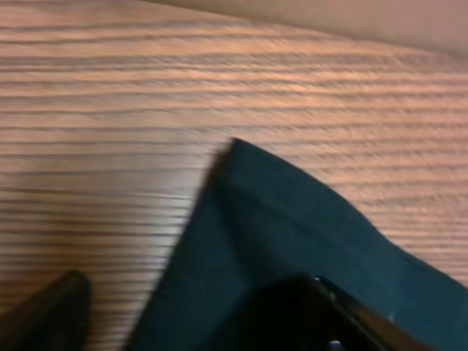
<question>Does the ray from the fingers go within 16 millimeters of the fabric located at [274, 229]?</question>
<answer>no</answer>
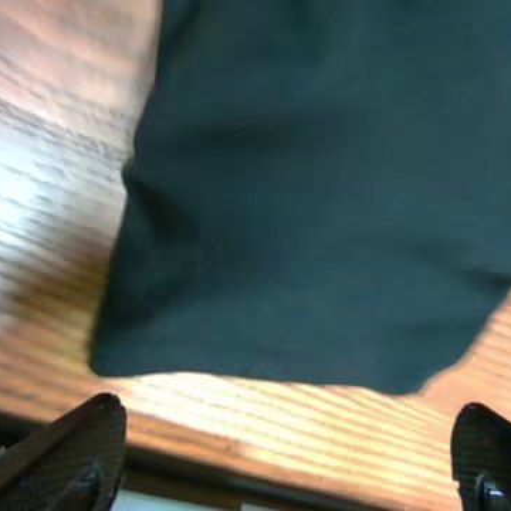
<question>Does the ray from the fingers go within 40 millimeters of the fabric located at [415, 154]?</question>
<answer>no</answer>
